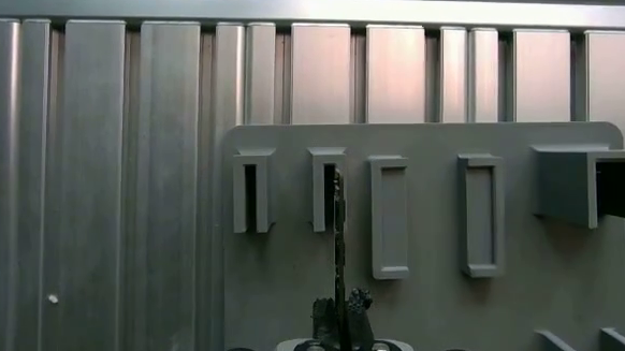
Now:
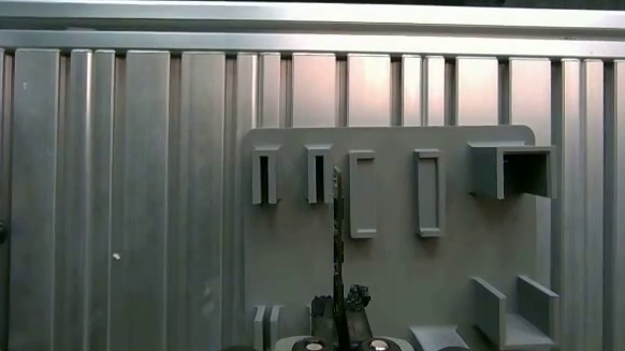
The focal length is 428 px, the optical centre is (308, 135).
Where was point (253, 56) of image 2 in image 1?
[239, 27]
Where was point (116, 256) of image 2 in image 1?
[52, 297]
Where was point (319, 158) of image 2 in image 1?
[329, 167]
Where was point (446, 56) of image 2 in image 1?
[499, 28]
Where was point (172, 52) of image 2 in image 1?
[128, 21]
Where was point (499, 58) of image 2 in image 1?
[572, 31]
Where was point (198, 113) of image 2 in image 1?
[162, 104]
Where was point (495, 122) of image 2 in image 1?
[567, 118]
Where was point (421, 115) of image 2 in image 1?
[466, 108]
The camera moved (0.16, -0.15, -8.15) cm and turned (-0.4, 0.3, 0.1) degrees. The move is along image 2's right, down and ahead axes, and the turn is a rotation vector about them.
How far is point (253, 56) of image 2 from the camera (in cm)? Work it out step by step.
Same point in image 1: (239, 27)
Lens distortion: small
Without the rotation = (239, 27) rotated by (0.4, -0.3, -0.1) degrees = (236, 24)
Parallax in y = 24 - 56 = -32 px
Pixels from centre = 24 - 135 = -111 px
Depth = (focal length * move down - pixels from centre * move ahead) / parallax = (428 * (-0.15) - (-111) * (-8.15)) / (-32) = (-64.2 - 904.65) / (-32) = -968.85 / (-32) = 30.3 cm
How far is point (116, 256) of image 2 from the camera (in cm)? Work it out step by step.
Same point in image 1: (52, 297)
Lens distortion: small
Without the rotation = (52, 297) rotated by (0.4, -0.3, -0.1) degrees = (50, 295)
Parallax in x = 50 - 116 = -66 px
Pixels from centre = 50 - 308 = -258 px
Depth = (focal length * move right - pixels from centre * move ahead) / parallax = (428 * 0.16 - (-258) * (-8.15)) / (-66) = (68.48 - 2102.7) / (-66) = -2034.22 / (-66) = 30.8 cm
